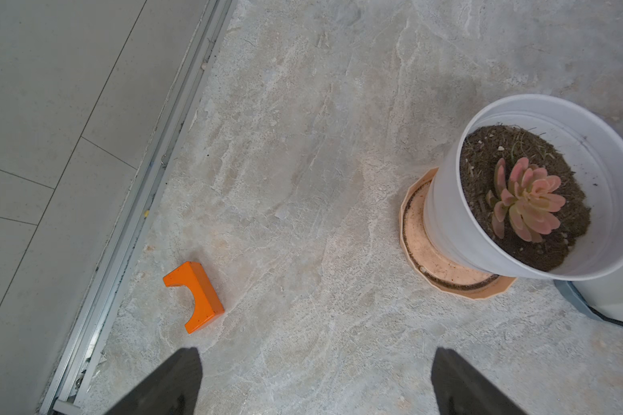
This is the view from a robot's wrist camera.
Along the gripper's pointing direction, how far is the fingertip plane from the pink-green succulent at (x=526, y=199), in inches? 4.9 in.
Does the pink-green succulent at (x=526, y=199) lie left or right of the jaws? Right.
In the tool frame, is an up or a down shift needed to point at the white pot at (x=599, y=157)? Up.
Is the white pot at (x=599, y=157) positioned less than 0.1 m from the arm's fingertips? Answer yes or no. No.
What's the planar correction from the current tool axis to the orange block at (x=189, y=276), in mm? 126 mm to the left, then 90 mm down.
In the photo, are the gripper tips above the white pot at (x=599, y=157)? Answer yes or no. No.
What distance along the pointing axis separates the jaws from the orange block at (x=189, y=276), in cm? 14.6 cm.
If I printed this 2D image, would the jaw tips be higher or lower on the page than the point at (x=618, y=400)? Higher.
